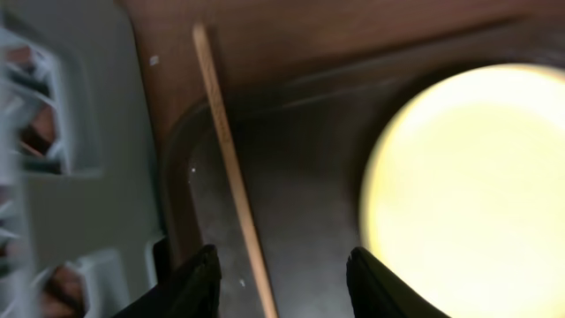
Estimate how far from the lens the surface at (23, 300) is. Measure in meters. ~0.083m.
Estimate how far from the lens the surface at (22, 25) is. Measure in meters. ~0.108m.
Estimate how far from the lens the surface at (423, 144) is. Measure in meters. ~0.178m.
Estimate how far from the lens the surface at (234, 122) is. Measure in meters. ~0.186m.
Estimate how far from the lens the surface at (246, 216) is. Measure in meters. ~0.176m.
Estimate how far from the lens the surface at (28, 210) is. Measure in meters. ~0.090m.
